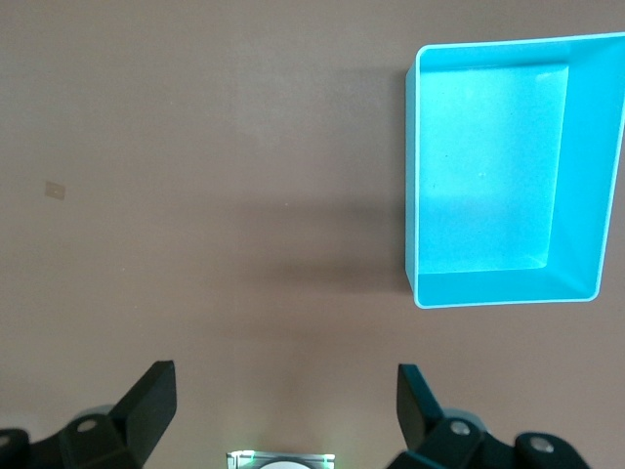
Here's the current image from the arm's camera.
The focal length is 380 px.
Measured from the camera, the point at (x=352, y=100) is 53.1cm away.
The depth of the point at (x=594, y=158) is 48.0cm.
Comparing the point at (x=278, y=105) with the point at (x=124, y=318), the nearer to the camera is the point at (x=278, y=105).
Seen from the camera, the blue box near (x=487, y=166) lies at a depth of 54.9cm.
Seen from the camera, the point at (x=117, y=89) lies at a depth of 53.3cm.
